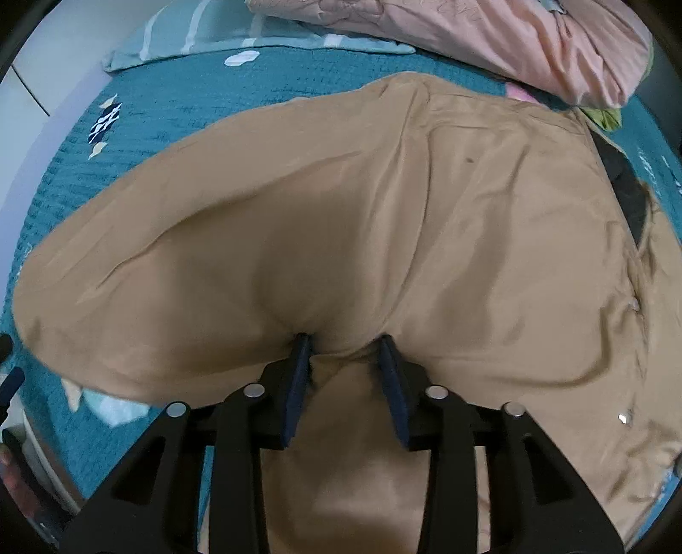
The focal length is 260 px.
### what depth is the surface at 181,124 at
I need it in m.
0.175 metres, roughly.

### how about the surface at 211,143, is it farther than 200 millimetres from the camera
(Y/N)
N

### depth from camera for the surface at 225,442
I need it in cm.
Maybe 5.4 centimetres.

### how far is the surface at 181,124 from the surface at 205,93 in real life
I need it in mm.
Close to 45 millimetres.

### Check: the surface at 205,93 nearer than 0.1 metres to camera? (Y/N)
N

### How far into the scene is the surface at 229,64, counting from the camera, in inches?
Roughly 7.8 inches from the viewpoint.

